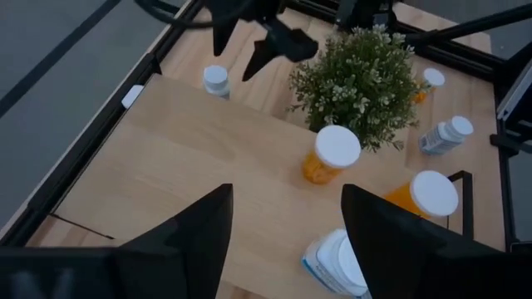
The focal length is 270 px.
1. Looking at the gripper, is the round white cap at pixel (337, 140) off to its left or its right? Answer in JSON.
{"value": "right"}
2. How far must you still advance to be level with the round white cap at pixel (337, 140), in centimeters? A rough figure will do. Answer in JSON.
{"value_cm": 16}
